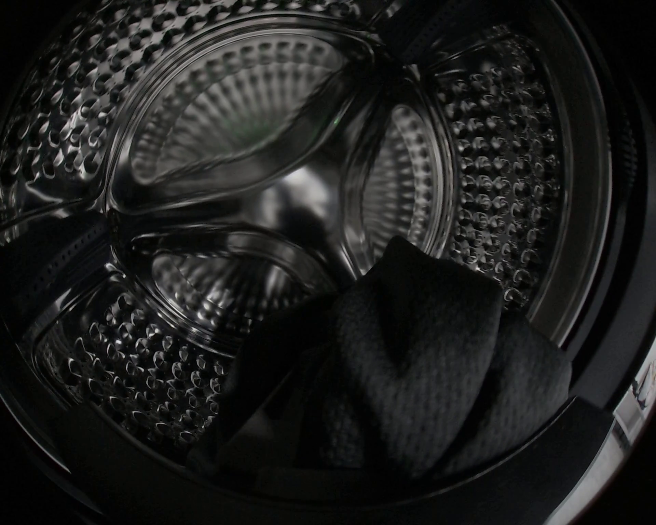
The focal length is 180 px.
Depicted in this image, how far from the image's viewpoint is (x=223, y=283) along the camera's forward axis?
21.2 cm

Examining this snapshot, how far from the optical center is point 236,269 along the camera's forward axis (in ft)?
0.705

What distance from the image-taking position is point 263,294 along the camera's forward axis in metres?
0.236

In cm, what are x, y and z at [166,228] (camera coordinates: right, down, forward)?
(-19.5, -4.1, 16.5)

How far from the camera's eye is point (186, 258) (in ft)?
0.622

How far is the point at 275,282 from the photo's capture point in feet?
0.769

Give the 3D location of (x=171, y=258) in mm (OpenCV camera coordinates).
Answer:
(-203, -5, 184)

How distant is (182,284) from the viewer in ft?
0.623

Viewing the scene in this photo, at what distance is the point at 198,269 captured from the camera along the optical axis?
0.641 feet

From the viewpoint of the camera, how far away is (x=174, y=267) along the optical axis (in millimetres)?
186

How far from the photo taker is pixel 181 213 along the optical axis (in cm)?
16.1
